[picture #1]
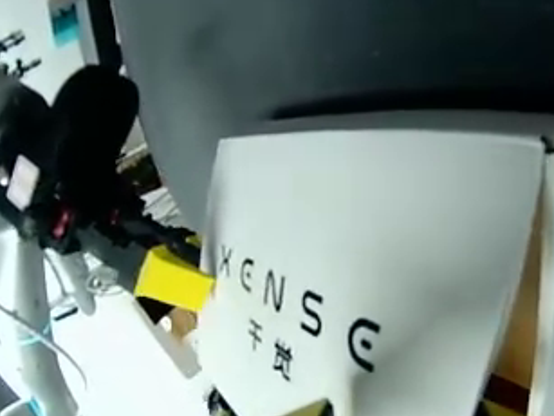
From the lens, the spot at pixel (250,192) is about 19 centimetres away.
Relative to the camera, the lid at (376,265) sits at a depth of 11 centimetres.
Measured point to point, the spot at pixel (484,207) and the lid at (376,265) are 4 centimetres apart.
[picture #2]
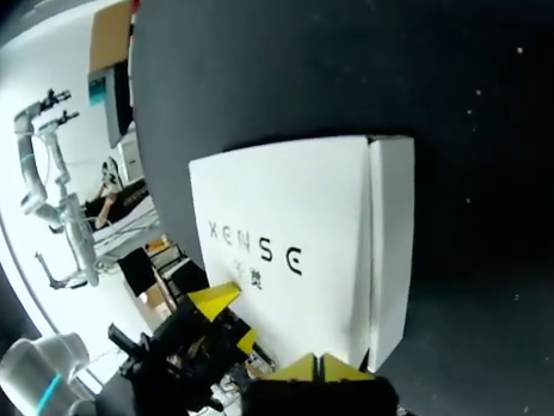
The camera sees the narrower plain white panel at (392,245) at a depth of 11 centimetres.
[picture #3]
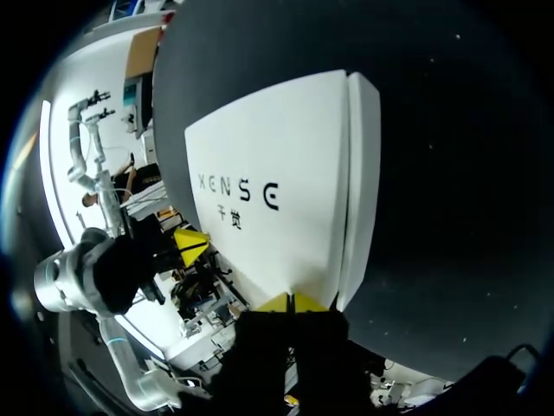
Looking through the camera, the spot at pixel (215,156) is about 13 centimetres away.
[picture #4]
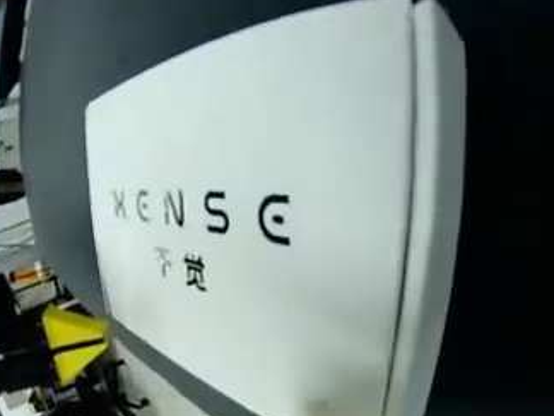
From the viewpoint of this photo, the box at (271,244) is 10 centimetres away.
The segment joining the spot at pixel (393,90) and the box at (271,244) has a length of 5 centimetres.
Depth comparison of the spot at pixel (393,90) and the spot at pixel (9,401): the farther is the spot at pixel (9,401).
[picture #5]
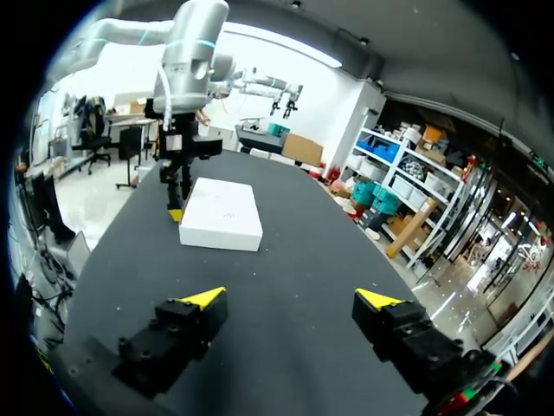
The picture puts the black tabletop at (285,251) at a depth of 36 centimetres.
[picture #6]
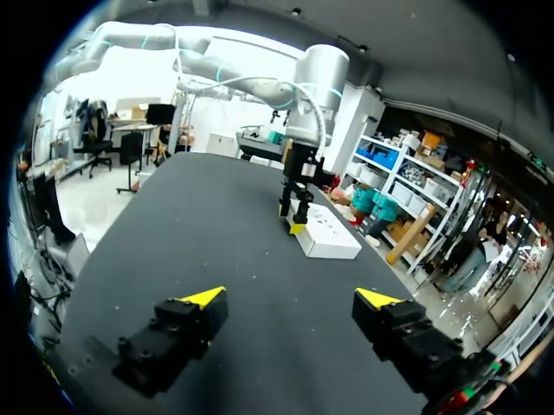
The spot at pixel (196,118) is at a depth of 242 centimetres.
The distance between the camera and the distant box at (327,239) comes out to 39 centimetres.
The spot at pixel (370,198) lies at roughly 268 centimetres from the camera.
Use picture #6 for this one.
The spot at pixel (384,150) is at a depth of 298 centimetres.
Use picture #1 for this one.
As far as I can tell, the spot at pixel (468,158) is 8 centimetres from the camera.
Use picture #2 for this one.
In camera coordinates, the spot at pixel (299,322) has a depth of 15 centimetres.
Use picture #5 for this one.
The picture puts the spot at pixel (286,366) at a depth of 17 centimetres.
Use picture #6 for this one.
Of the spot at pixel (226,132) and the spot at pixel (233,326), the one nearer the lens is the spot at pixel (233,326).
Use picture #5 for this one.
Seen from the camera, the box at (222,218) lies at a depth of 31 centimetres.
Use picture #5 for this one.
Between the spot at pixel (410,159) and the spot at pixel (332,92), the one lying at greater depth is the spot at pixel (332,92).
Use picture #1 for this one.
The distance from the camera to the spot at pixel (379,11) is 13 centimetres.
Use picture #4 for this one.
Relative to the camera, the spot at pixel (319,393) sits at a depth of 10 centimetres.
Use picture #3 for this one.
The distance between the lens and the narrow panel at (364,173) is 7 centimetres.
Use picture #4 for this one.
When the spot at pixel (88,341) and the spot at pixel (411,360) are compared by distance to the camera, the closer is the spot at pixel (411,360).
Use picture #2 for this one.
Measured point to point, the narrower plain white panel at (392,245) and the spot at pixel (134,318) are 387 centimetres apart.
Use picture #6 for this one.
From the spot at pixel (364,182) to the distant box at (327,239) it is 303 centimetres.
